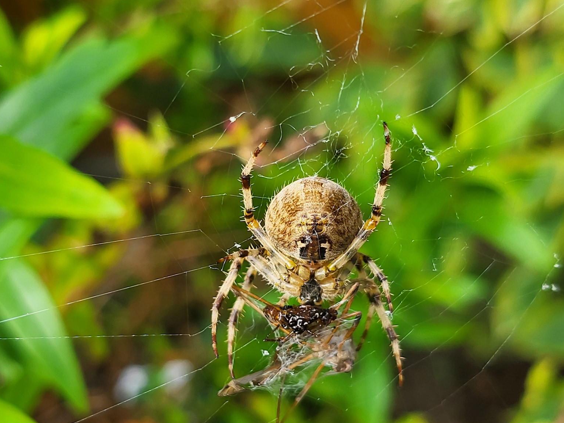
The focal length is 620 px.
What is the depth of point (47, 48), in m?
0.09
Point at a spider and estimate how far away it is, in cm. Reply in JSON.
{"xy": [308, 251], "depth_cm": 7.3}
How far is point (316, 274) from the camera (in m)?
0.08
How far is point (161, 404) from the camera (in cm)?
10.9
